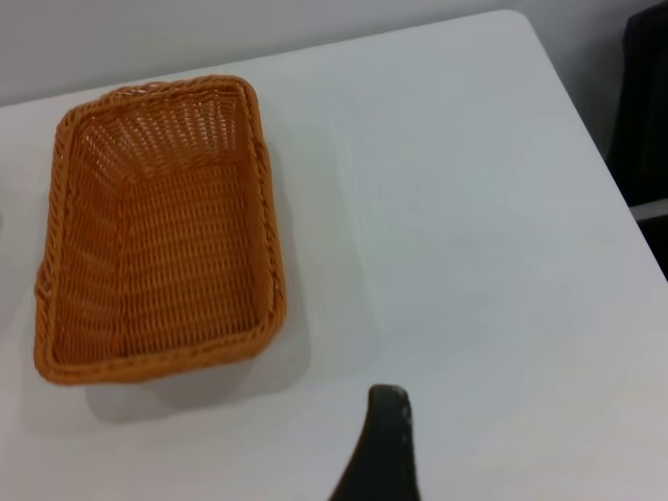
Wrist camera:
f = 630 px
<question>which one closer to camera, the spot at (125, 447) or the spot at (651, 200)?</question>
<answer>The spot at (125, 447)</answer>
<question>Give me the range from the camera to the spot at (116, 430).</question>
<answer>53.2 cm</answer>
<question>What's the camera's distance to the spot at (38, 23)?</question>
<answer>70.6 cm</answer>
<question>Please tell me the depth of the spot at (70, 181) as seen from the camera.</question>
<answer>58.7 cm</answer>
